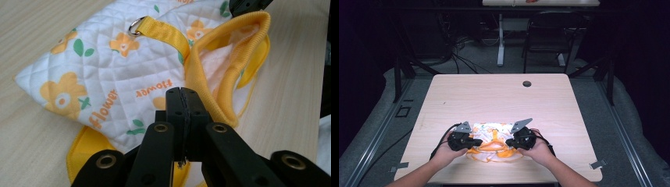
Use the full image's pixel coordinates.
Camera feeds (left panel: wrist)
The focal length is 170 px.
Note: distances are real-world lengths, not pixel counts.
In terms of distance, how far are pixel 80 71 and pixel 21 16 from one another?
0.126 m

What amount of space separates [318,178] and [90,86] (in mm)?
128

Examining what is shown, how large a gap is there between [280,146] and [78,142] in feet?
0.580

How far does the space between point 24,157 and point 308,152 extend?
0.242 meters

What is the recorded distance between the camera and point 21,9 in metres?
0.183

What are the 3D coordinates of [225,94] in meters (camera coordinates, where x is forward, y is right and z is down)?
(0.101, 0.036, 0.001)

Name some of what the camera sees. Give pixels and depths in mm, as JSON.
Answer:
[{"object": "flowered garment", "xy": [118, 74], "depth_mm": 130}]

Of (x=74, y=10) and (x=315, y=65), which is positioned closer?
(x=74, y=10)

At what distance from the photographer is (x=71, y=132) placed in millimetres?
136

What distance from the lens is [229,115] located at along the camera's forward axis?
0.314ft

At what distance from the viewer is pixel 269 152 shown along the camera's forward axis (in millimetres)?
153

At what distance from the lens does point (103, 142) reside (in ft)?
0.397

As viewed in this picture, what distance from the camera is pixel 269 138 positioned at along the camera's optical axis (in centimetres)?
15.9

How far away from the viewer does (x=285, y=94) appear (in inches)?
7.37

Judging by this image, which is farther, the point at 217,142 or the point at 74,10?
the point at 74,10

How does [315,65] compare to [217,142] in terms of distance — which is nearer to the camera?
[217,142]

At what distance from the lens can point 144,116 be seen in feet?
0.366

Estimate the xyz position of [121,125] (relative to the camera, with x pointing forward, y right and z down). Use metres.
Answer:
(0.108, -0.028, 0.020)
